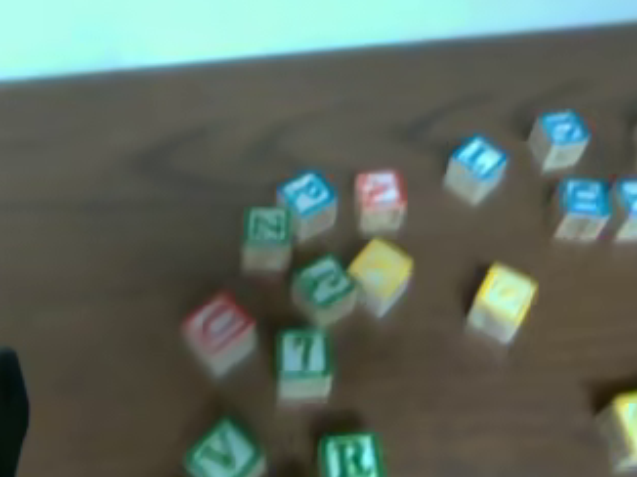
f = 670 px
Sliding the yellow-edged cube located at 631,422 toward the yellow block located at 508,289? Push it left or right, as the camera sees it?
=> left
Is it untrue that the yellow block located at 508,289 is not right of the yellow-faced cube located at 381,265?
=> yes
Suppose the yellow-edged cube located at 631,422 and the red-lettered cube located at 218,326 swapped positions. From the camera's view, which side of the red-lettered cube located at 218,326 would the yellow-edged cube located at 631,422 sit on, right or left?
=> left
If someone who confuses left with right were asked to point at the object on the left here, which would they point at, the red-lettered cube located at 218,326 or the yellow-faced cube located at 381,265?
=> the yellow-faced cube
